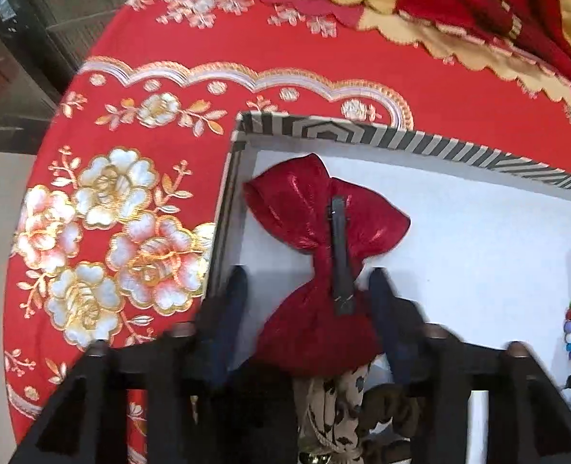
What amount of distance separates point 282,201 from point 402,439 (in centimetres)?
14.2

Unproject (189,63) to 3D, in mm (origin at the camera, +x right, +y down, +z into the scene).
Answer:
(-74, -123, 187)

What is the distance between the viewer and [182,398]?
0.062 meters

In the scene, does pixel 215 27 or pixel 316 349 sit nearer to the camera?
pixel 316 349

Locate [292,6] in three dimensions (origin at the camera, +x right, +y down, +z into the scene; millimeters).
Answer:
(3, -192, 200)

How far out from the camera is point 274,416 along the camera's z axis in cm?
9.9

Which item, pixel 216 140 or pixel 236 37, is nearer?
pixel 216 140

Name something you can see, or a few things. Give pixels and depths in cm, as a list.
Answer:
- red embroidered tablecloth (118, 227): 16.0 cm
- red bow hair clip (325, 245): 13.3 cm
- leopard-print bow (349, 429): 11.2 cm

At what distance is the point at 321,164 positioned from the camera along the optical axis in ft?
0.504

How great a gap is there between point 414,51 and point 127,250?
0.834ft

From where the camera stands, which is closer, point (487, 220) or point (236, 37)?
point (487, 220)

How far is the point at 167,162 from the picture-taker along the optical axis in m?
0.169

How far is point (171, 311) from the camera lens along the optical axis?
15.1 centimetres

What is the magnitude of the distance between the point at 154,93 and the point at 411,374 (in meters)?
0.218

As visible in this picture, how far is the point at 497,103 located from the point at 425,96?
0.248ft

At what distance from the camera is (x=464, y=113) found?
0.180 m

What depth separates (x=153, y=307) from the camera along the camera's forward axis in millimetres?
151

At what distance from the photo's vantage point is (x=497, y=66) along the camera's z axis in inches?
7.49
